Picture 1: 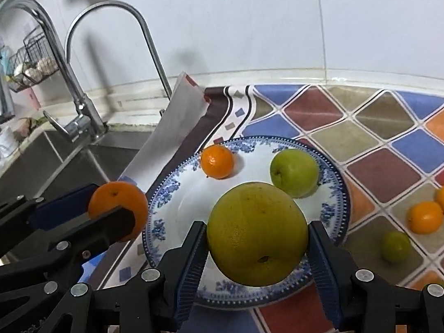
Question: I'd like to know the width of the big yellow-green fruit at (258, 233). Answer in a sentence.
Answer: The true width of the big yellow-green fruit at (258, 233) is 48 mm.

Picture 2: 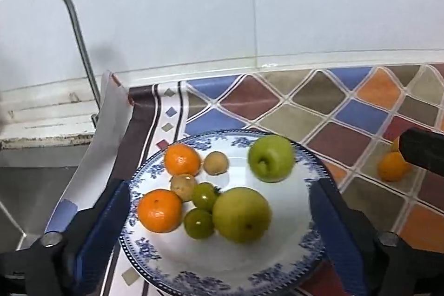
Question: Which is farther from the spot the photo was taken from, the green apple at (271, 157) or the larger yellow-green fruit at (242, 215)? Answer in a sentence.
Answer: Of the green apple at (271, 157) and the larger yellow-green fruit at (242, 215), the more distant from the viewpoint is the green apple.

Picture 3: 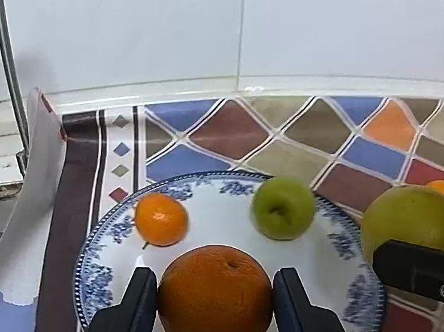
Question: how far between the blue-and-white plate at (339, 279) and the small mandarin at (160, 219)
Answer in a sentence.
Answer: The Euclidean distance from the blue-and-white plate at (339, 279) to the small mandarin at (160, 219) measures 136 mm.

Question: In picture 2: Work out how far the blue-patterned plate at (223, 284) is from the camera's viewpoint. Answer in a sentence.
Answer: Seen from the camera, the blue-patterned plate at (223, 284) lies at a depth of 193 mm.

